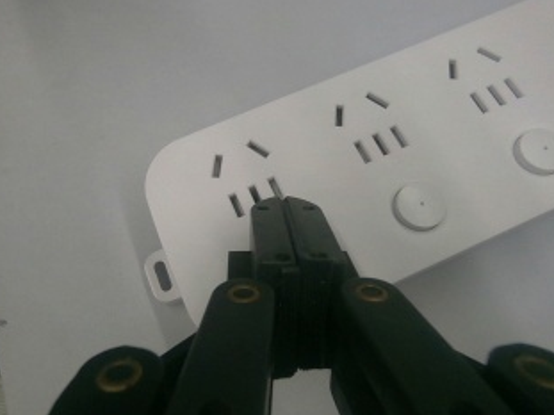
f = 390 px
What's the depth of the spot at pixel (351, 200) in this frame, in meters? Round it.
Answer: Around 0.12 meters
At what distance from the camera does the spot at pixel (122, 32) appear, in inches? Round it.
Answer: Around 7 inches
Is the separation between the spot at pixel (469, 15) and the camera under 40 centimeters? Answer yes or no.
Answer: Yes
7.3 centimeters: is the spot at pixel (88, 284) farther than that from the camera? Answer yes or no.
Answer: Yes
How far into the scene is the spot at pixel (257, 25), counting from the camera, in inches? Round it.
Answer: Around 7 inches
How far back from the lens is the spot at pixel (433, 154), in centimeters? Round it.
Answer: Around 12 centimeters
